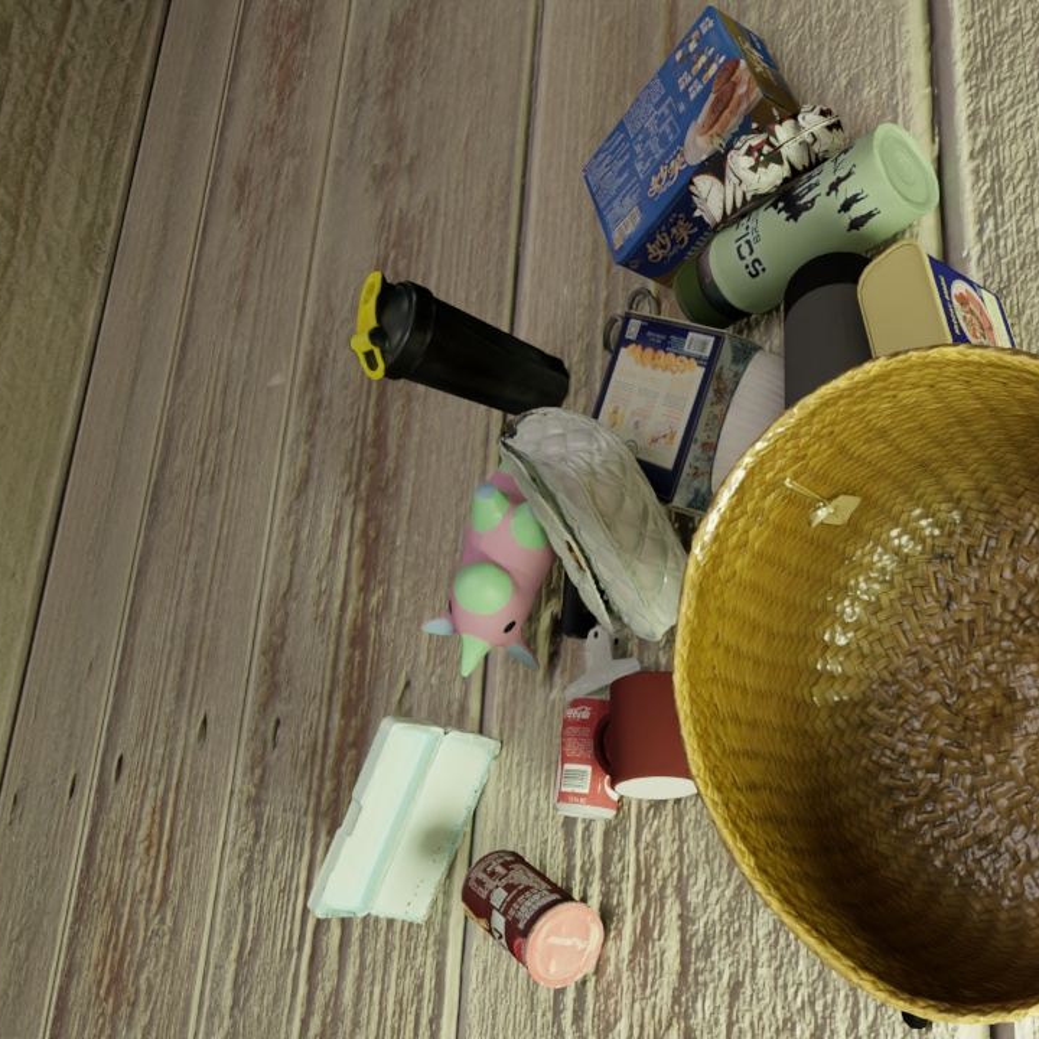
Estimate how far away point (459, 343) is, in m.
1.259
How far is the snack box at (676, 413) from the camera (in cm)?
108.7
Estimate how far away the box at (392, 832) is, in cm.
123.5
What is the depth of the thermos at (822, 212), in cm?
106.6
